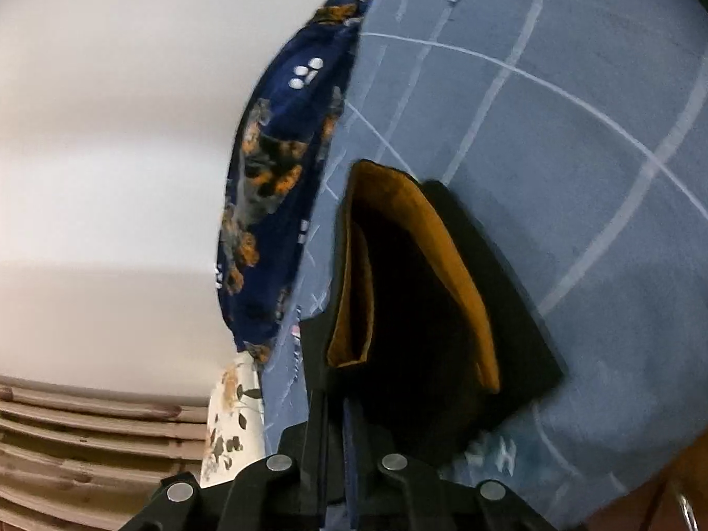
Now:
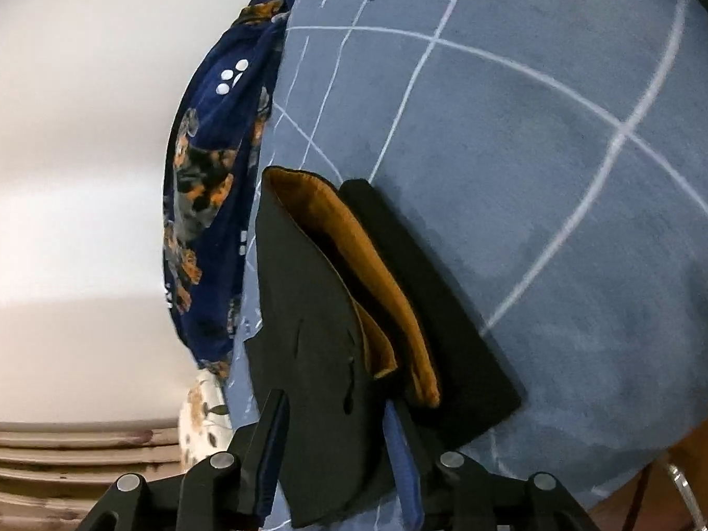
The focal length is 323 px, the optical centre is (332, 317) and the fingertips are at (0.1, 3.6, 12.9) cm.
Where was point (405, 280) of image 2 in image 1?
[479, 277]
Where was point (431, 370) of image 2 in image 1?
[495, 361]
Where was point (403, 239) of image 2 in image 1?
[475, 239]
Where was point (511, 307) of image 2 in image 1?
[562, 303]
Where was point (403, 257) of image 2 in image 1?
[476, 256]
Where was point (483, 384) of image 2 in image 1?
[536, 365]
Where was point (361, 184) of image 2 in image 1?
[437, 186]
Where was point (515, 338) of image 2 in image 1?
[564, 329]
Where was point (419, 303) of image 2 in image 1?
[490, 299]
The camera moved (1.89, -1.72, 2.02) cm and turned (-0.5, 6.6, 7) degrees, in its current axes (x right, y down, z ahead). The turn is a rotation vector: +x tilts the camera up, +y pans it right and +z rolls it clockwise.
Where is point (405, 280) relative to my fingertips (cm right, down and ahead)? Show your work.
In image 1: (479, 277)
Lens distortion: too large to triangulate
Depth ≈ 15.2 cm
Right of the camera = (x - centre x) * depth / focal length = (405 - 332) * 15.2 / 323 = 3.4 cm
Down from the camera = (y - centre y) * depth / focal length = (280 - 317) * 15.2 / 323 = -1.7 cm
From the fingertips = (right, down, depth) - fingertips = (3.4, -1.7, 15.2) - (0.1, 3.6, 12.9) = (3.3, -5.3, 2.3) cm
Between the fingers? no
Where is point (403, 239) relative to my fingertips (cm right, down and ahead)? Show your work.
In image 1: (475, 239)
Lens distortion: too large to triangulate
Depth ≈ 16.3 cm
Right of the camera ≈ 3.7 cm
Down from the camera ≈ -4.1 cm
From the fingertips = (right, down, depth) - fingertips = (3.7, -4.1, 16.3) - (0.1, 3.6, 12.9) = (3.6, -7.7, 3.4) cm
Between the fingers? no
